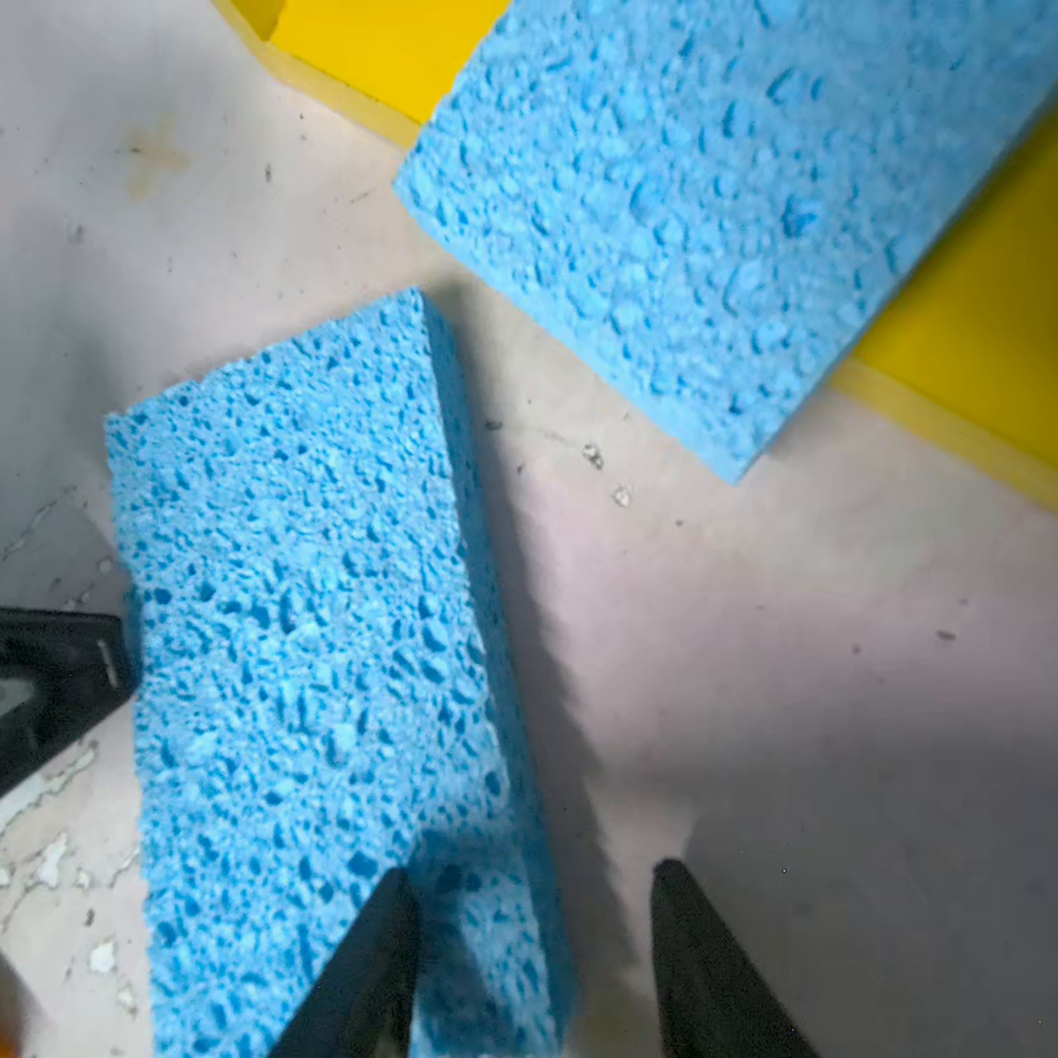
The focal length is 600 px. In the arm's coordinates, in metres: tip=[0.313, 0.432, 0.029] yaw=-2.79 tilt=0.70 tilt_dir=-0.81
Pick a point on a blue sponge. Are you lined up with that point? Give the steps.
Blue sponge: at (331, 743)
Going straight down, the gripper lands at: (539, 867)
Gap right in the picture ≈ -0.035 m
Gap up in the picture ≈ 0.020 m
Picture right, in the arm's axes = (cos(yaw), sin(yaw)) = (cos(-2.79), sin(-2.79)) = (-0.939, -0.344)
Picture up, in the arm's axes = (-sin(yaw), cos(yaw)) = (0.344, -0.939)
Move = gap right · picture right + gap up · picture up = -0.035 · (-0.939, -0.344) + 0.020 · (0.344, -0.939) = (0.040, -0.007) m
Target = tip + move = (0.313, 0.432) + (0.040, -0.007) = (0.353, 0.425) m
Distance to move = √(0.040² + (-0.007)²) = 0.041 m
Lined up (within 0.02 m)? 0.041 ≥ 0.02, so no
